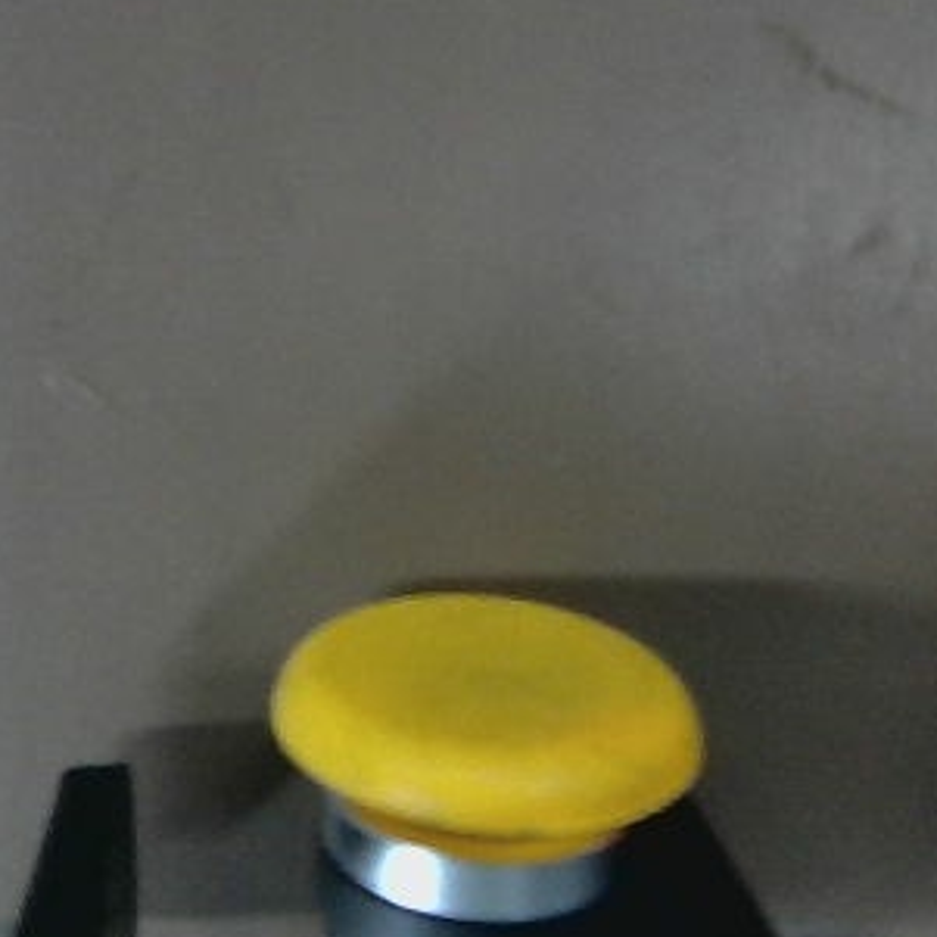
(1) The yellow cap — real length, in centimeters?
Solution: 3.9 cm.
(2) Find the depth of the yellow cap. Answer in centimeters.
Solution: 12.5 cm.
